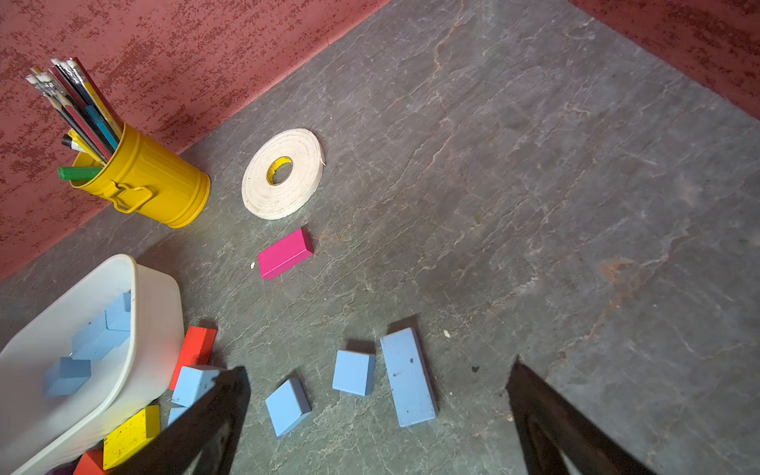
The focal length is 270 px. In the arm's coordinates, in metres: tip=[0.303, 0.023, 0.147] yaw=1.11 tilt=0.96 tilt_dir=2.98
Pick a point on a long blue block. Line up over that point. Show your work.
Long blue block: pixel (415, 404)
Going straight down, the gripper lands at: (443, 375)
Error right in the picture ≈ -0.019 m
Error up in the picture ≈ -0.018 m
Picture right, in the arm's axes = (cos(yaw), sin(yaw)) = (cos(1.11), sin(1.11)) = (0.445, 0.896)
Picture up, in the arm's axes = (-sin(yaw), cos(yaw)) = (-0.896, 0.445)
Move = error right × picture right + error up × picture up = -0.019 × (0.445, 0.896) + (-0.018) × (-0.896, 0.445) = (0.008, -0.025) m
New position = tip + move = (0.303, 0.023) + (0.008, -0.025) = (0.311, -0.002) m
Length of the move = √(0.008² + (-0.025)²) = 0.026 m
Lined up to begin with (within 0.02 m)? 0.026 ≥ 0.02, so no
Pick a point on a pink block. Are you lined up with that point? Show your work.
Pink block: pixel (291, 251)
Going straight down, the gripper lands at: (443, 375)
Error right in the picture ≈ -0.147 m
Error up in the picture ≈ 0.109 m
Picture right, in the arm's axes = (cos(yaw), sin(yaw)) = (cos(1.11), sin(1.11)) = (0.445, 0.896)
Picture up, in the arm's axes = (-sin(yaw), cos(yaw)) = (-0.896, 0.445)
Move = error right × picture right + error up × picture up = -0.147 × (0.445, 0.896) + 0.109 × (-0.896, 0.445) = (-0.163, -0.083) m
New position = tip + move = (0.303, 0.023) + (-0.163, -0.083) = (0.140, -0.060) m
Length of the move = √((-0.163)² + (-0.083)²) = 0.183 m
Lined up (within 0.02 m)? 0.183 ≥ 0.02, so no
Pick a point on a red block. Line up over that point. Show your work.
Red block: pixel (199, 339)
Going straight down, the gripper lands at: (443, 375)
Error right in the picture ≈ -0.256 m
Error up in the picture ≈ 0.029 m
Picture right, in the arm's axes = (cos(yaw), sin(yaw)) = (cos(1.11), sin(1.11)) = (0.445, 0.896)
Picture up, in the arm's axes = (-sin(yaw), cos(yaw)) = (-0.896, 0.445)
Move = error right × picture right + error up × picture up = -0.256 × (0.445, 0.896) + 0.029 × (-0.896, 0.445) = (-0.140, -0.216) m
New position = tip + move = (0.303, 0.023) + (-0.140, -0.216) = (0.163, -0.193) m
Length of the move = √((-0.140)² + (-0.216)²) = 0.257 m
Lined up to begin with (within 0.02 m)? 0.257 ≥ 0.02, so no
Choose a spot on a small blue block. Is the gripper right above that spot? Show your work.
Small blue block: pixel (289, 408)
Going straight down, the gripper lands at: (443, 375)
Error right in the picture ≈ -0.129 m
Error up in the picture ≈ -0.025 m
Picture right, in the arm's axes = (cos(yaw), sin(yaw)) = (cos(1.11), sin(1.11)) = (0.445, 0.896)
Picture up, in the arm's axes = (-sin(yaw), cos(yaw)) = (-0.896, 0.445)
Move = error right × picture right + error up × picture up = -0.129 × (0.445, 0.896) + (-0.025) × (-0.896, 0.445) = (-0.035, -0.127) m
New position = tip + move = (0.303, 0.023) + (-0.035, -0.127) = (0.268, -0.104) m
Length of the move = √((-0.035)² + (-0.127)²) = 0.132 m
Lined up (within 0.02 m)? 0.132 ≥ 0.02, so no
